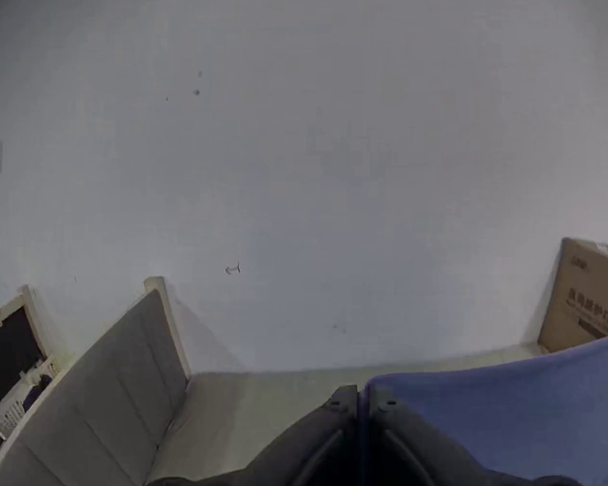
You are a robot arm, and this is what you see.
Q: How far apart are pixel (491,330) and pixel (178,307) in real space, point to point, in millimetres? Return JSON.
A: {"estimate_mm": 1176}
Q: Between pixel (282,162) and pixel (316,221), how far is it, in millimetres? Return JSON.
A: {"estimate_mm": 194}
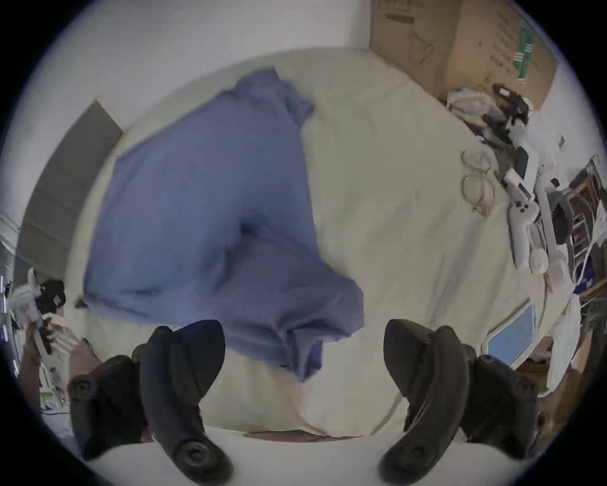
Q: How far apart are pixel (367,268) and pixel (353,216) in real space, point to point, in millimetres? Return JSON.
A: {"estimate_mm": 61}
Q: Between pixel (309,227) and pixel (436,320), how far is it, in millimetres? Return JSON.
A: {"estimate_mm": 184}
